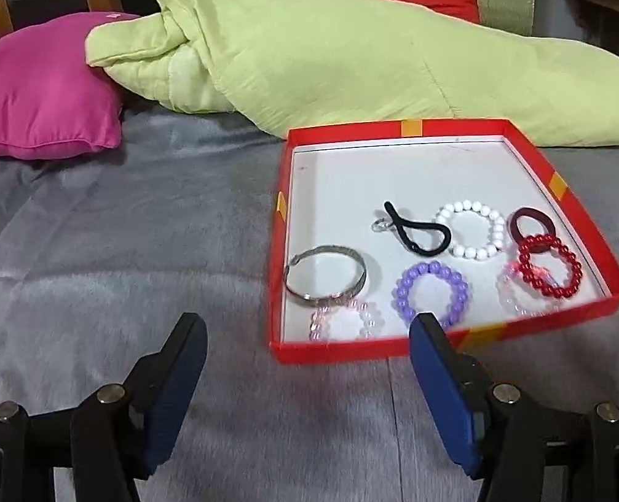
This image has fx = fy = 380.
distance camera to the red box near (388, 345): 22 centimetres
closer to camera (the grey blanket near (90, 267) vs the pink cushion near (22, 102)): the grey blanket
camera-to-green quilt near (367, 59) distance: 38 centimetres
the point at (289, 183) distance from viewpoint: 37 centimetres
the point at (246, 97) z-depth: 39 centimetres
